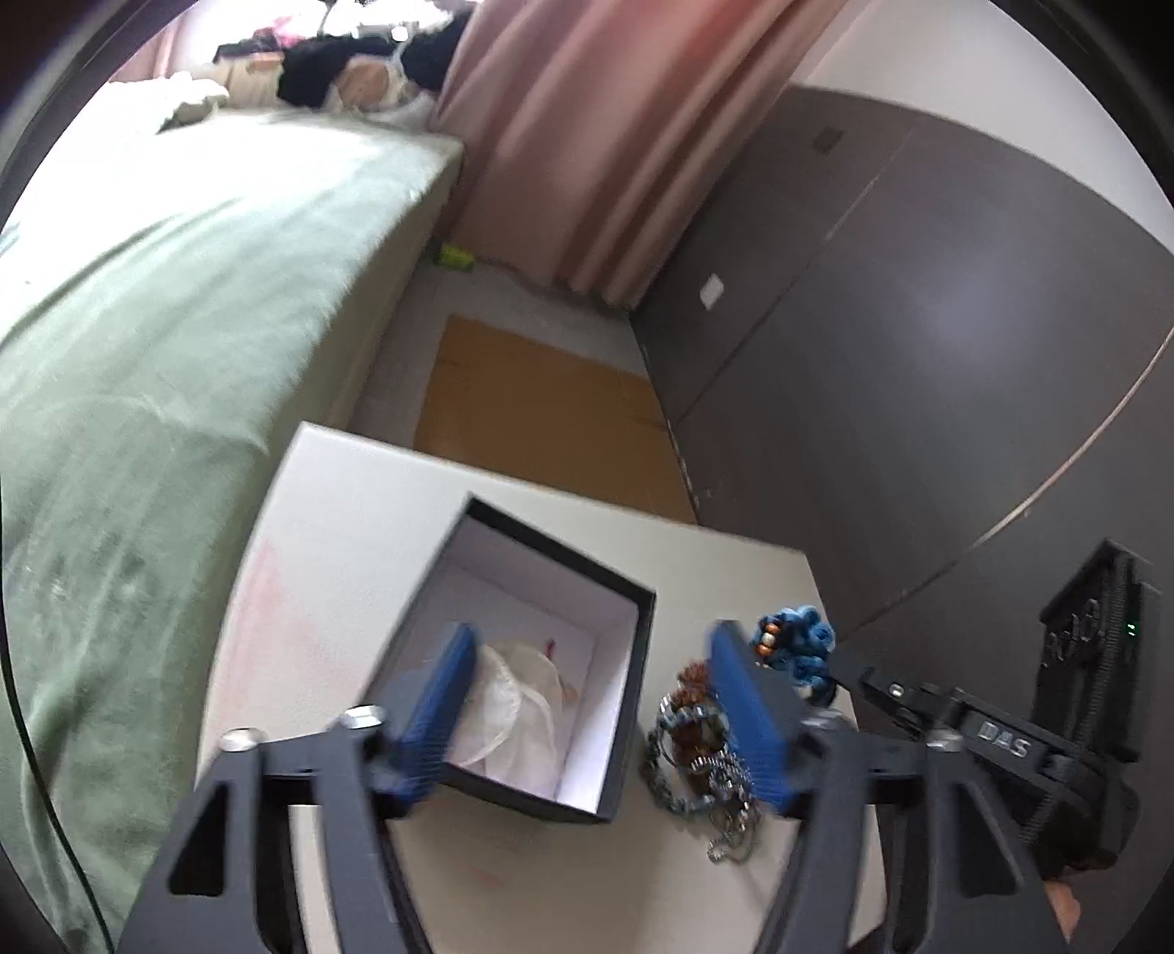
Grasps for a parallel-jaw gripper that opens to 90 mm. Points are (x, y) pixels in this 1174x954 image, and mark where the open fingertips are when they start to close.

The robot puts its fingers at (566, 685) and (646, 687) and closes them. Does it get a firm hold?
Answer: Yes

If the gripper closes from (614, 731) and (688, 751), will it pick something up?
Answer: No

